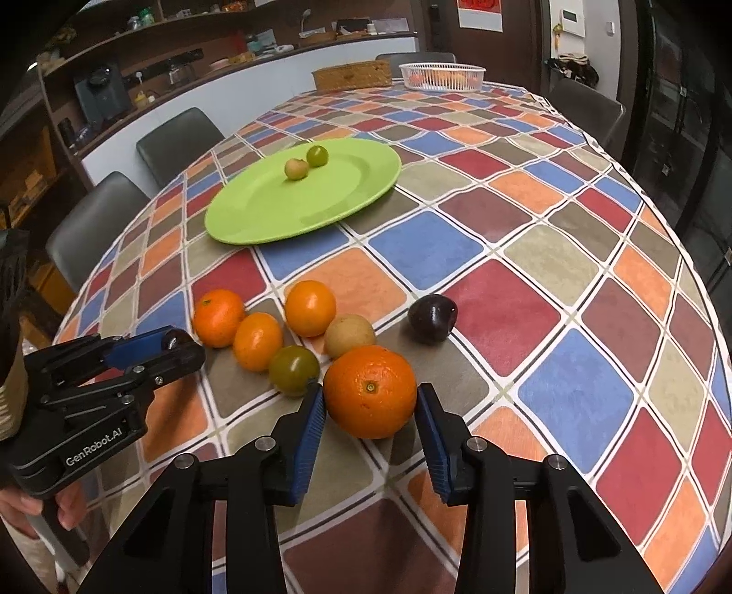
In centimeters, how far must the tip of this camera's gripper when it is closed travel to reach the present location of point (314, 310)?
5.8

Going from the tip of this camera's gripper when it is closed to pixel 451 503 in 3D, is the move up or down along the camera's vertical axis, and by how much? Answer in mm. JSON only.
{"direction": "down", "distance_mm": 18}

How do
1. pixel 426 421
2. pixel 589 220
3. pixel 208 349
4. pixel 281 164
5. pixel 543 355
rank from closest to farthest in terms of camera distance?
pixel 426 421
pixel 543 355
pixel 208 349
pixel 589 220
pixel 281 164

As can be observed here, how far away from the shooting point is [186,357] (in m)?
0.14

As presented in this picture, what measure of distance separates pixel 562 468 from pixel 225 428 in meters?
0.17

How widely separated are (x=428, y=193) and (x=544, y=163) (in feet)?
0.64

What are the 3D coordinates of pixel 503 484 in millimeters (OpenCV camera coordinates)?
(35, 45, 59)

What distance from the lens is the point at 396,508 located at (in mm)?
112

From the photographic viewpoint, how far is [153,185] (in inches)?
30.19

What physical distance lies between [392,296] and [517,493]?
14.0 cm

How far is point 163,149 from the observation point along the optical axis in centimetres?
71.5

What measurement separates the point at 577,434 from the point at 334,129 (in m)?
0.54

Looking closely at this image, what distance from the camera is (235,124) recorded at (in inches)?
43.38

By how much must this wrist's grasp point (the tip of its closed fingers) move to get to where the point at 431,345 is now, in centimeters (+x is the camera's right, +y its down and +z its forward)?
(3.4, -1.9, 3.1)

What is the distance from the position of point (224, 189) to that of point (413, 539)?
1.261 feet

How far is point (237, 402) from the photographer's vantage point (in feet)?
0.51

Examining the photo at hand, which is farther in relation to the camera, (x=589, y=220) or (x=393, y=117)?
(x=393, y=117)

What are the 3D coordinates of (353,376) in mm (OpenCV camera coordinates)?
(-6, 24, 109)

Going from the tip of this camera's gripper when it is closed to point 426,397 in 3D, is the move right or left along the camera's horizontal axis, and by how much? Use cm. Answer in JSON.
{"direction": "right", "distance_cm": 2.1}

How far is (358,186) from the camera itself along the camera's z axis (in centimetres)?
26.1

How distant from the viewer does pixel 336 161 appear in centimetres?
31.2

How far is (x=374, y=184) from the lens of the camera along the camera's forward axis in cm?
24.4

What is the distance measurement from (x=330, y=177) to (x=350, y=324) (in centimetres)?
21.5

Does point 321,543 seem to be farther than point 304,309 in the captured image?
No

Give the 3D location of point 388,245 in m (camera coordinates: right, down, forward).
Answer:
(0.014, -0.054, 0.214)

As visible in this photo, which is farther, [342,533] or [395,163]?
[395,163]

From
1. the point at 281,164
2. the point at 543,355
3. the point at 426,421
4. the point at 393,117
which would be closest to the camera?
the point at 426,421
